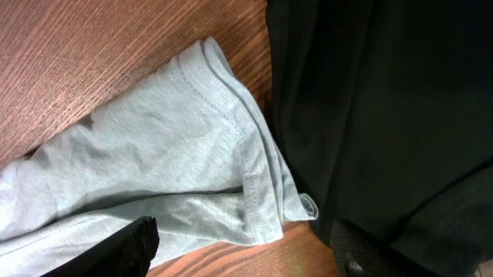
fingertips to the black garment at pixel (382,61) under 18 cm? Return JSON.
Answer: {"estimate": true}
